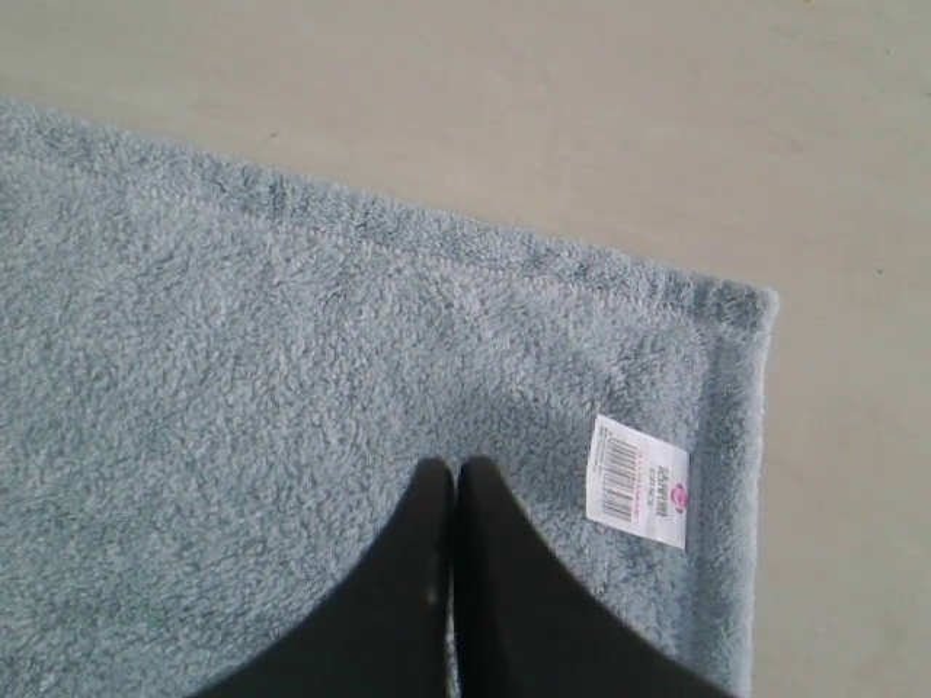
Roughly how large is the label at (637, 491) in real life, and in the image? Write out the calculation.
Physical size ≈ 3.1 cm
Endpoints: (625, 531), (654, 436)
Size in pixels = √((654 − 625)² + (531 − 436)²) = 99 px
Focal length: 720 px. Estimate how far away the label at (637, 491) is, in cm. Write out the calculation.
Depth = focal length × physical size ÷ size in pixels = 720 × 3.1 ÷ 99 = 22.5 cm
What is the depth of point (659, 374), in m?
0.239
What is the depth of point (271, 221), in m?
0.237
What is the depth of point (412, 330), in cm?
23.2
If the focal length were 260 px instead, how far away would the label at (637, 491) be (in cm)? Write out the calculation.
Depth = focal length × physical size ÷ size in pixels = 260 × 3.1 ÷ 99 = 8.1 cm
